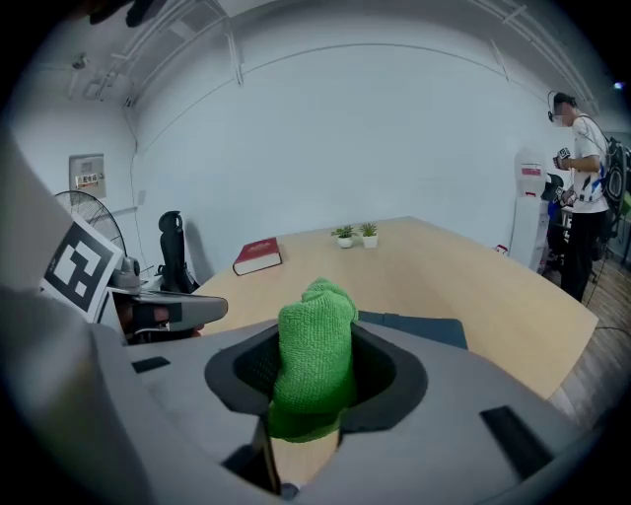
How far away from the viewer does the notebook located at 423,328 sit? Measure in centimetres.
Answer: 16.5 cm or so.
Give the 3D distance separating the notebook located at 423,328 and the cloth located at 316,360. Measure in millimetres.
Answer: About 178 mm.
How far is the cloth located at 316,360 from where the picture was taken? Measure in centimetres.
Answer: The camera is 7.4 cm from the cloth located at 316,360.
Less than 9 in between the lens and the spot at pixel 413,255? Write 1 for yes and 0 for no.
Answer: 0
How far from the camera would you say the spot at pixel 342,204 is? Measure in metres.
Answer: Estimated at 0.963 m.
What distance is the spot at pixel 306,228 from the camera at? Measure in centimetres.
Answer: Approximately 105.3 cm.
